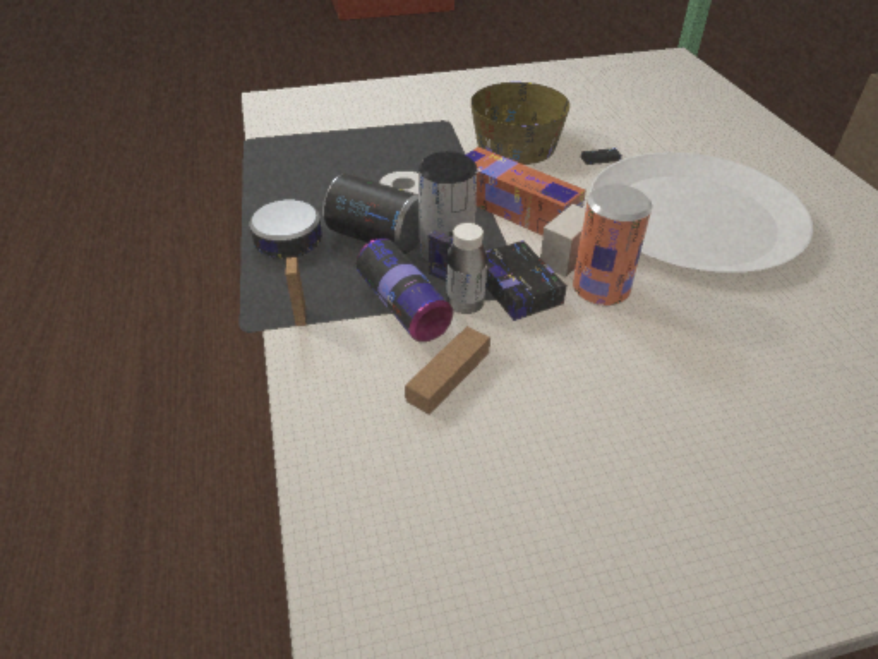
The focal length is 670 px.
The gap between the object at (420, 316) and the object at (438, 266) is 27 mm.
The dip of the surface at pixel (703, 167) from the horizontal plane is 29°.
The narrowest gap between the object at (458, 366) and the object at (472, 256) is 44 mm.
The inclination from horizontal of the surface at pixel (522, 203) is 90°.
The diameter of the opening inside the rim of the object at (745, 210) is 272 mm.
